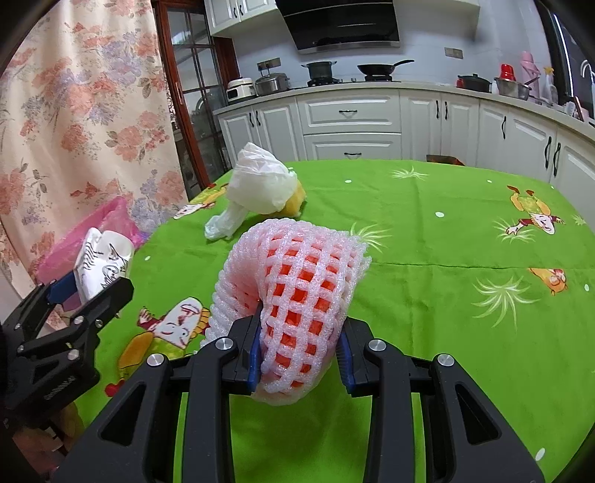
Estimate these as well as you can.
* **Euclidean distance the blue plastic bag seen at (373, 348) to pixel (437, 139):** Not in frame.
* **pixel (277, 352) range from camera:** 83 mm.
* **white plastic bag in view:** 1.
